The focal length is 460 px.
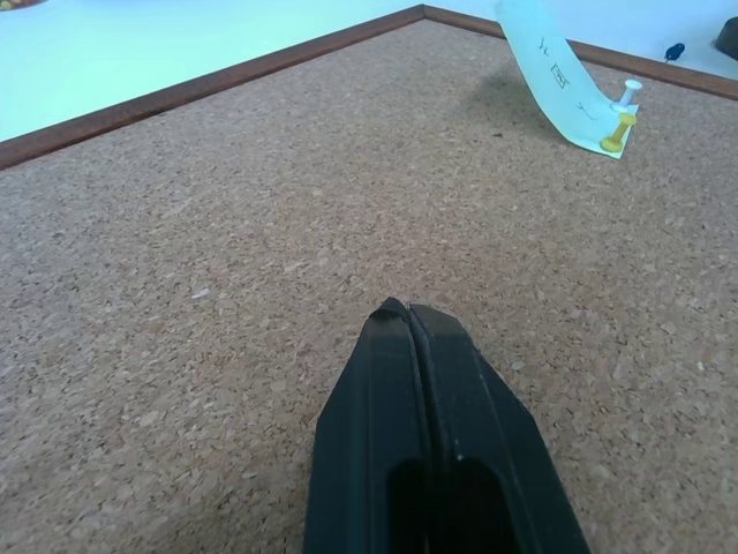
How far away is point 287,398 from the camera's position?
101 mm

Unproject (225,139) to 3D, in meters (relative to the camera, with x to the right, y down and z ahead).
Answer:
(-0.059, -0.058, 0.183)

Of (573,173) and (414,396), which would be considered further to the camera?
(573,173)

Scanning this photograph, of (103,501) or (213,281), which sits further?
(213,281)

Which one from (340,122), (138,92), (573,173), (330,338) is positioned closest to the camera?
(330,338)

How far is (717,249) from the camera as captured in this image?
0.135 meters

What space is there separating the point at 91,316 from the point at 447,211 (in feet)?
0.354

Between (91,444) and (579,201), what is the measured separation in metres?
0.154

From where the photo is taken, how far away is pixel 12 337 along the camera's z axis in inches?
4.46

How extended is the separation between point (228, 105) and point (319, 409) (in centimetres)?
16.1

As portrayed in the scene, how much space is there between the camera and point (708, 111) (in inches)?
7.80

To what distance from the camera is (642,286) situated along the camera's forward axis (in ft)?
0.409

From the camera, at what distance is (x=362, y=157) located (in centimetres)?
17.2

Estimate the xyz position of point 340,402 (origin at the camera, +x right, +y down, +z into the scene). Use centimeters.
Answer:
(-0.5, 1.9, 7.1)

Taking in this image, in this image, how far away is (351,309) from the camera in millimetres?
119

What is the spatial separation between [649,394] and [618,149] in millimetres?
111

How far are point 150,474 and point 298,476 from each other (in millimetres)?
29

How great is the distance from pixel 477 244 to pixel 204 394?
86mm

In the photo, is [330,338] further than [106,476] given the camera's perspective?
Yes

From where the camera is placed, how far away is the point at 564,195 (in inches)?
6.07

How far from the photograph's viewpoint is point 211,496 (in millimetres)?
86

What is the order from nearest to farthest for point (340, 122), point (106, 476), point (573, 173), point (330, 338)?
point (106, 476), point (330, 338), point (573, 173), point (340, 122)

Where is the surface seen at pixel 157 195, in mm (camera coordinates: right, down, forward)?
(-74, -30, 156)
